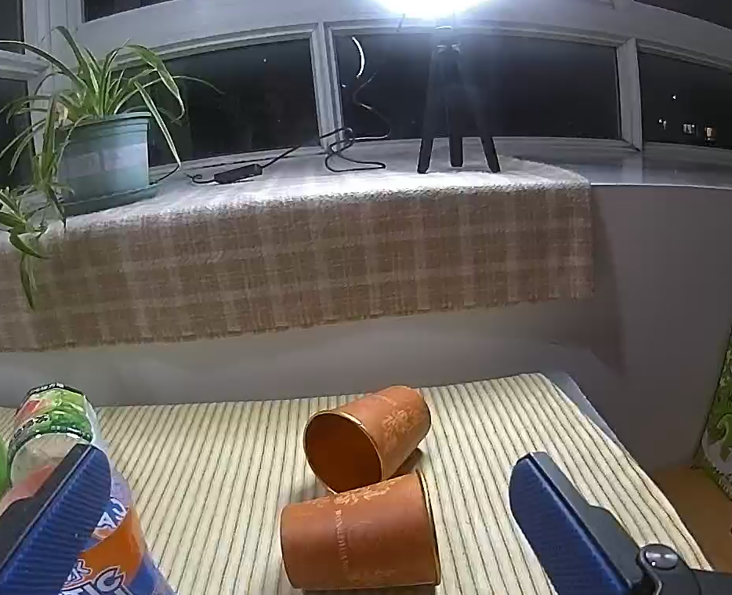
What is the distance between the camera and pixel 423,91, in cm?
approx. 116.9 centimetres
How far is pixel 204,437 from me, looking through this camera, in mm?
approx. 410 millimetres
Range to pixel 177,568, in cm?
approx. 26.5 centimetres
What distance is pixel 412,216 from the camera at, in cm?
approx. 45.9 centimetres
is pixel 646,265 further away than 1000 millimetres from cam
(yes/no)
no
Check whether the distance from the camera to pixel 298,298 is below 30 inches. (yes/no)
yes
